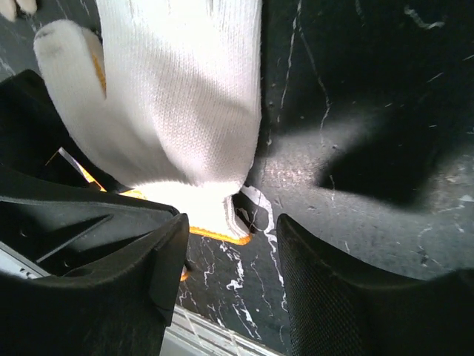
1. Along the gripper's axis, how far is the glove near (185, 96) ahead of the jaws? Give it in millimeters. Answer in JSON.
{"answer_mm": 51}
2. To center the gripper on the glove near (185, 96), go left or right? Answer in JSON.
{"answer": "left"}
